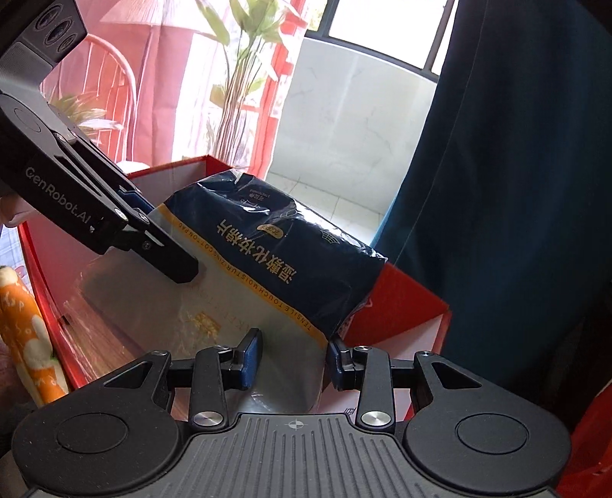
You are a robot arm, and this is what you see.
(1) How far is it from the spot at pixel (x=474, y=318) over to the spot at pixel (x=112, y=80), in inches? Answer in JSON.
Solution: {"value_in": 28.2}
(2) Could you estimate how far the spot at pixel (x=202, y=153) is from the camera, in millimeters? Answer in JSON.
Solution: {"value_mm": 713}
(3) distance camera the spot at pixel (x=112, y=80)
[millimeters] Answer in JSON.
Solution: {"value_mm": 384}
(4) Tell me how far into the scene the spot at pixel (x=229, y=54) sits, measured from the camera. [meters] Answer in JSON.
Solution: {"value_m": 0.554}
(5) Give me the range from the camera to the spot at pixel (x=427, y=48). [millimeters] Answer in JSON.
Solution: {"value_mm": 1281}
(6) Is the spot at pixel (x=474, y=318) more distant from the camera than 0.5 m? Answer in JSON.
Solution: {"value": false}
